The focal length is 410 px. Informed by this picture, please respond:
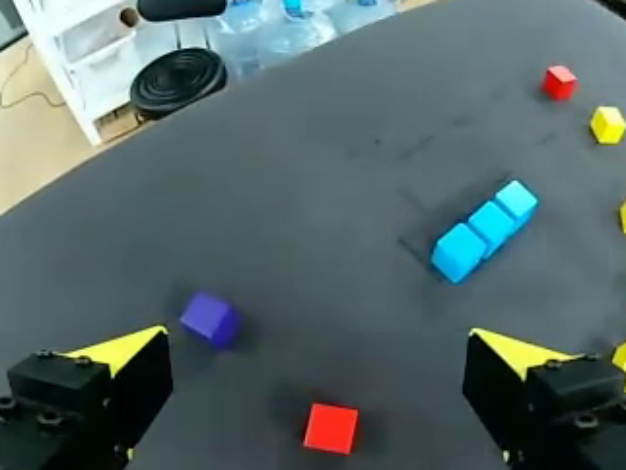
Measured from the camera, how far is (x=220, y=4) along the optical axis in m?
1.042

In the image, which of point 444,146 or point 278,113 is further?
point 278,113

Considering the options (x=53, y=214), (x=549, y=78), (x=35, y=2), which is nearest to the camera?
(x=53, y=214)

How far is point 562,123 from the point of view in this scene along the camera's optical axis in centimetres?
39.9

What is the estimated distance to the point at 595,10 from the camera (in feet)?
1.797

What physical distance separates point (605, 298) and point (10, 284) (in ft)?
1.872

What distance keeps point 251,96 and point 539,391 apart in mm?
447

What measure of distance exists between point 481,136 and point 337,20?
1053mm

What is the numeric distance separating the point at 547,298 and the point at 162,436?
0.322 m

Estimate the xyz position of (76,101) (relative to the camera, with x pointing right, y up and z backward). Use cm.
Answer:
(-89.7, 47.6, -129.9)

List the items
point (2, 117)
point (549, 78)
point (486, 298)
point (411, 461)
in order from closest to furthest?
point (411, 461)
point (486, 298)
point (549, 78)
point (2, 117)

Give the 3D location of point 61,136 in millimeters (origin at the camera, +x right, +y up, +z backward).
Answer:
(-1132, 407, -1546)

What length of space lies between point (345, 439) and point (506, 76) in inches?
17.65

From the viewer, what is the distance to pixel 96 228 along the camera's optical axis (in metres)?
0.371

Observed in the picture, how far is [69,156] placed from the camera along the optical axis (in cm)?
147.8

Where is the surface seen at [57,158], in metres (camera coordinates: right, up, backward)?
(-1.092, 0.296, -1.478)

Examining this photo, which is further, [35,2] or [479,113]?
[35,2]

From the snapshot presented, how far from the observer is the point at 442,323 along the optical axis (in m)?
0.301

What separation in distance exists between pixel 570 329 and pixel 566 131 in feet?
0.782

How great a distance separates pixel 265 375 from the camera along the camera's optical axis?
29.2 centimetres

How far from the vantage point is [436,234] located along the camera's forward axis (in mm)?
343

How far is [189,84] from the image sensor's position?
109.1 centimetres

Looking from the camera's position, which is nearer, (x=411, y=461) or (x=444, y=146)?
(x=411, y=461)
